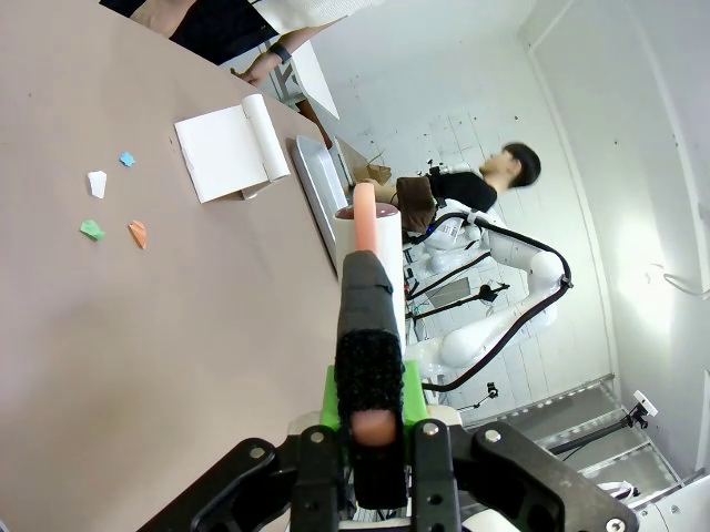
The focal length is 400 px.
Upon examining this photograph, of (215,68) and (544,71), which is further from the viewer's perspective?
(544,71)

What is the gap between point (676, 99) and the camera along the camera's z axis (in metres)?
1.599

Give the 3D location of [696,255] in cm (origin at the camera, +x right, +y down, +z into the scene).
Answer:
(212.3, -20.1, 192.4)

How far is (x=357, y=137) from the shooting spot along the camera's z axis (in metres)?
3.899

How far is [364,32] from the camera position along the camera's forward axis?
2949 mm

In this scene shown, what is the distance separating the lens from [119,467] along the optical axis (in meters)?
0.216

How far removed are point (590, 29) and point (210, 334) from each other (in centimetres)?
310.8

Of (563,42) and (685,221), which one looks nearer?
(685,221)

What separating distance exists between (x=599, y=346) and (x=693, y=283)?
1.921 meters

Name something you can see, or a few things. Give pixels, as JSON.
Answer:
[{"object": "lint roller", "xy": [373, 237]}]

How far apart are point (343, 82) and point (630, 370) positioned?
4120 millimetres

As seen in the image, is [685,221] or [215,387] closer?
[215,387]

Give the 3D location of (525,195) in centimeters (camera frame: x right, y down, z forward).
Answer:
(160.8, -90.6, 368.6)

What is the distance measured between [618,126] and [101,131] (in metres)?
3.132

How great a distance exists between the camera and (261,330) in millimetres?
481

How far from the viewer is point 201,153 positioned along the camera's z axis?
16.58 inches

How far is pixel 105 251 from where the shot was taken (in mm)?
267

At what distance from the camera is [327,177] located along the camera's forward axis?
111.7 centimetres
